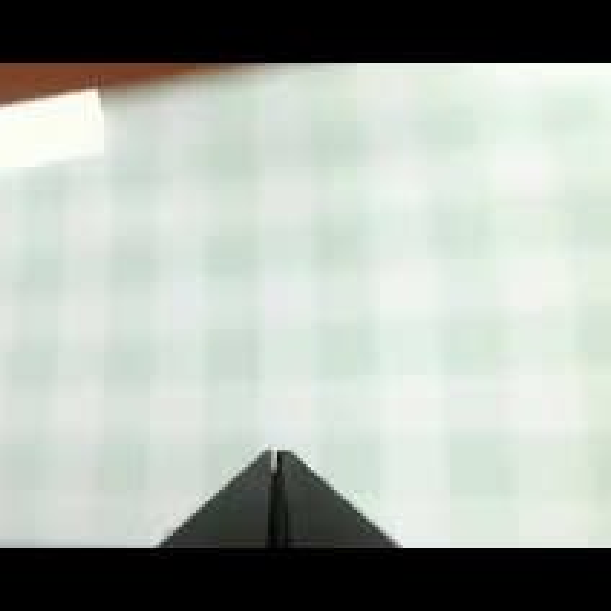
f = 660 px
As far as I can tell, the spot at <350, 381> is 45.1 cm from the camera.
As far as I can tell, the spot at <523, 402> is 41.9 cm from the camera.
As far as I can tell, the spot at <275, 528> is 17.1 cm from the camera.
As far as I can tell, the spot at <257, 208> is 51.6 cm from the camera.
